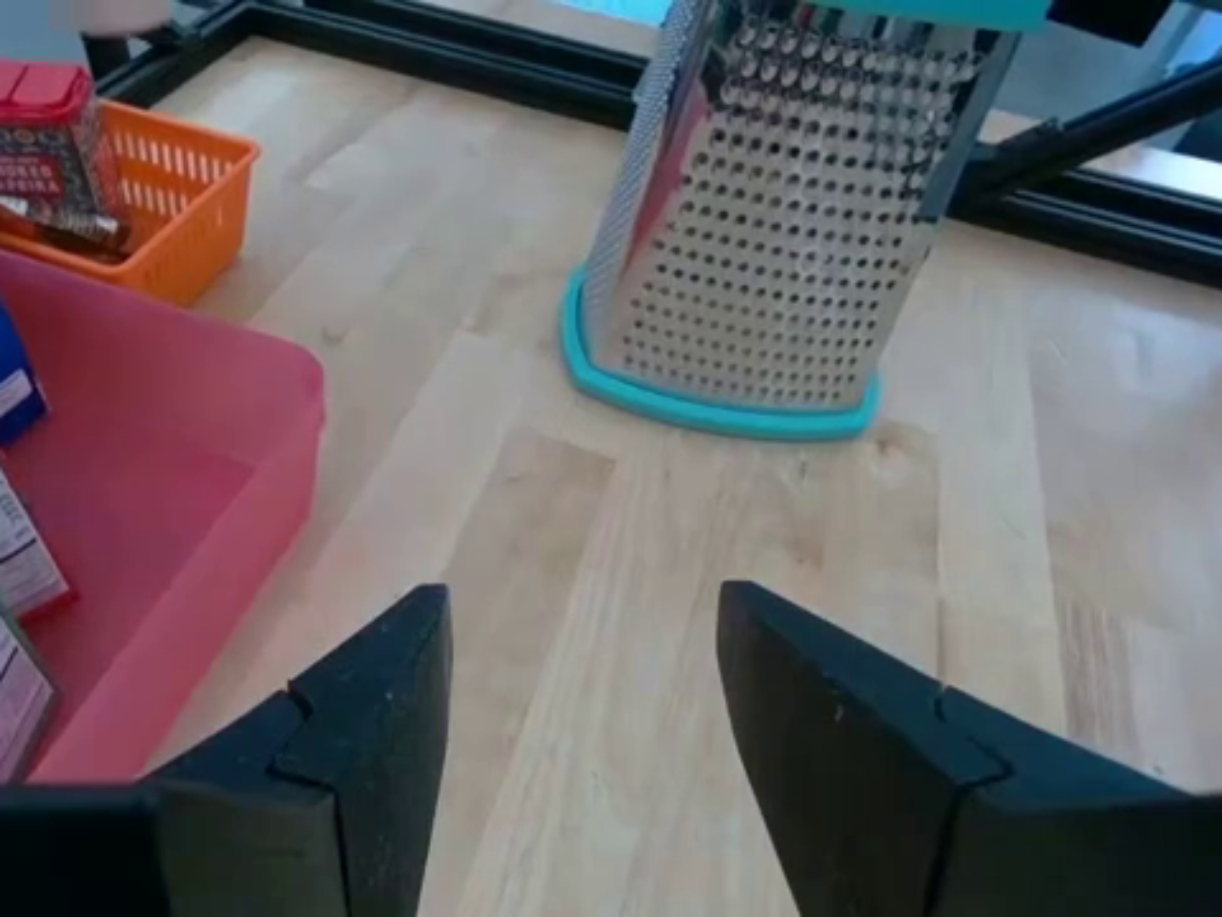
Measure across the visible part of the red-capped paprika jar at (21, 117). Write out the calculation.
True span: about 5.7 cm
Opposite edges: (16, 195), (25, 66)
Span in pixels = sqrt((25 - 16)^2 + (195 - 66)^2) = 129 px
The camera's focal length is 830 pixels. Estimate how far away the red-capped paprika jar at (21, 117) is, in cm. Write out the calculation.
Depth = focal length * true span / span in pixels = 830 * 5.7 / 129 = 36.7 cm
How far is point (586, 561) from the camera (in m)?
0.325
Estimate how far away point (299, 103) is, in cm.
53.2
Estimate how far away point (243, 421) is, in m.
0.319
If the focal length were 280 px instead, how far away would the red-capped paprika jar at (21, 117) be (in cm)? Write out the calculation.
Depth = focal length * true span / span in pixels = 280 * 5.7 / 129 = 12.4 cm
